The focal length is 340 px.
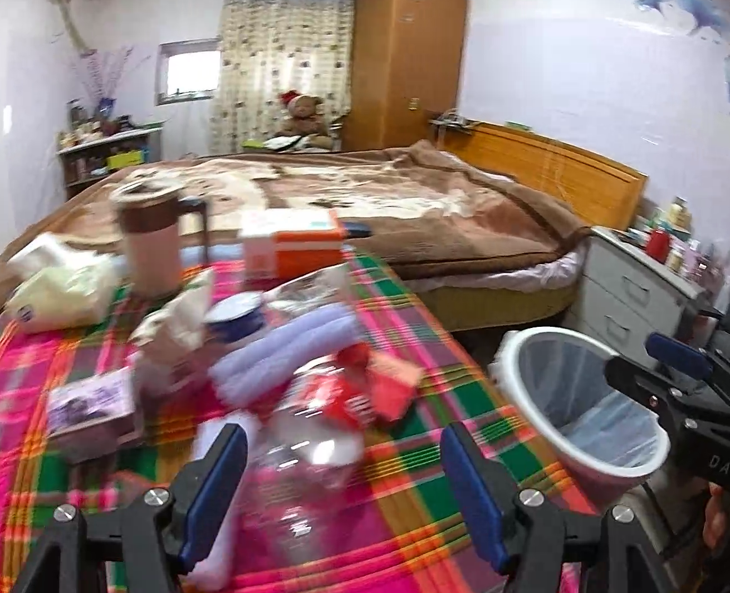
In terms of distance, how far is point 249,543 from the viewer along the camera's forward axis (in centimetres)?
15.3

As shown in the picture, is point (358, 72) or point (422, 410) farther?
point (358, 72)

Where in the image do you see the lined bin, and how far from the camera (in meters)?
(592, 402), 0.405 meters

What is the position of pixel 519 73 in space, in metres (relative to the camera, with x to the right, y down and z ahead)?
(0.882, -1.290, 1.502)

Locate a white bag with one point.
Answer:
(63,290)

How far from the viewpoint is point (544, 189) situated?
1402 mm

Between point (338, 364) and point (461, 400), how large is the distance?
0.12 metres

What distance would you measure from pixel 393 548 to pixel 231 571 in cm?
9.8

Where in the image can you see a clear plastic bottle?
[311,446]

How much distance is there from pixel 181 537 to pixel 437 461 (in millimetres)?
208

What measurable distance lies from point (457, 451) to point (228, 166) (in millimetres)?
1621

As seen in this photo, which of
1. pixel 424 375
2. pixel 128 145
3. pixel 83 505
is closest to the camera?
pixel 83 505

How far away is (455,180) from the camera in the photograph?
1.30m

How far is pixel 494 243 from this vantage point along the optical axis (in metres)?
0.88

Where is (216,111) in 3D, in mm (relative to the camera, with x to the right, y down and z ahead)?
(-1068, -1432, 2141)

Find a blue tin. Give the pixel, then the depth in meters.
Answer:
[236, 318], 0.235 meters

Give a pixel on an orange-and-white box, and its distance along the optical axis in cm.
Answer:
(292, 246), 40.6 cm

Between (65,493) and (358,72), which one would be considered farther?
(358,72)

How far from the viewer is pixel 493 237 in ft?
2.98

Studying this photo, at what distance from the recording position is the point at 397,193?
4.161 ft

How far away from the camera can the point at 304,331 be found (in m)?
0.23

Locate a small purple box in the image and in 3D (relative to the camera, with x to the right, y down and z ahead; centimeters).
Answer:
(91, 407), at (-18.9, 7.1, 17.2)

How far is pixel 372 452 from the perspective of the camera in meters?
0.23
